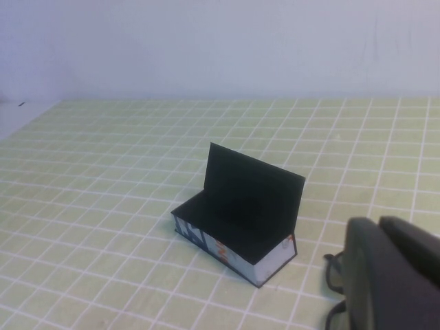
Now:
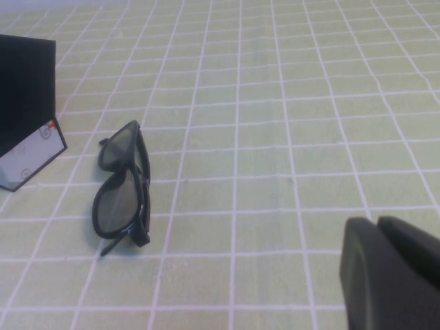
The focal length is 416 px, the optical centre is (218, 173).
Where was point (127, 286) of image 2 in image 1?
out of view
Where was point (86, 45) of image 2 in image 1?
[307, 144]
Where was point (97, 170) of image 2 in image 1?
[324, 285]
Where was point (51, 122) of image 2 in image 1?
[290, 236]
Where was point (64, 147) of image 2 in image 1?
[295, 254]
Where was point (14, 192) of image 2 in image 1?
[258, 288]
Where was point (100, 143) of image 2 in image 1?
[325, 256]
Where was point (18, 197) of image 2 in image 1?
[262, 294]
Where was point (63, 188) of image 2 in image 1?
[296, 295]
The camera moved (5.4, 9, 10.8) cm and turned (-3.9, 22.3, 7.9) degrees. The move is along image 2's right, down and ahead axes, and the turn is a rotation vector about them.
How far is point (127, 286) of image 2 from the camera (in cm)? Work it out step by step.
Same point in image 1: out of view, so can't triangulate
Depth by eye ≈ 28.4 cm
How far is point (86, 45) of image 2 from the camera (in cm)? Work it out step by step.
Same point in image 1: (307, 144)
Lens distortion: small
With the camera's turn undone = (307, 144) rotated by (3.9, -22.3, -7.9) degrees = (137, 115)
Shift in y = 115 - 45 = 70 px
Pixels from centre = 115 - 173 = -58 px
Depth = (focal length × move down - pixels from centre × move ahead) / shift = (416 × 9 - (-58) × 10.8) / 70 = (3744 - (-626.4)) / 70 = 4370.4 / 70 = 62.4 cm
